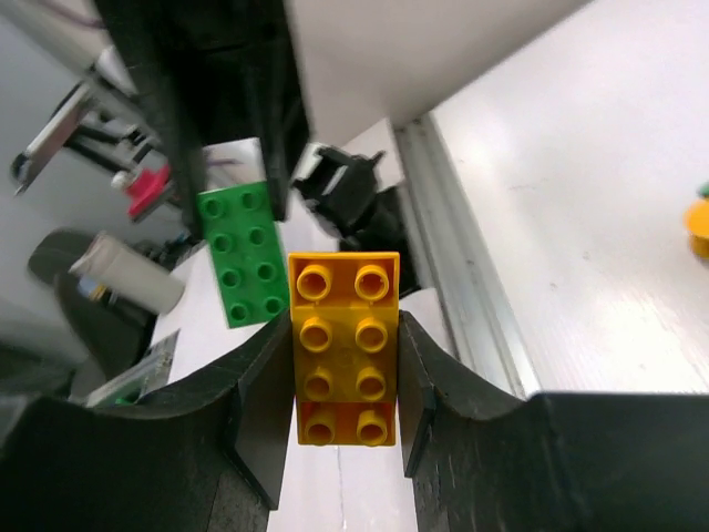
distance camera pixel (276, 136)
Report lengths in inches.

approximately 7.4 in

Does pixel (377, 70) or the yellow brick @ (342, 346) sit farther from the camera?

pixel (377, 70)

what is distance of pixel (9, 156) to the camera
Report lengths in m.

approximately 2.204 m

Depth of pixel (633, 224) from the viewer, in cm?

approximately 39.1 cm

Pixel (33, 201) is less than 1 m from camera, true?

no

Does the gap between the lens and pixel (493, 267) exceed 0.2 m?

yes

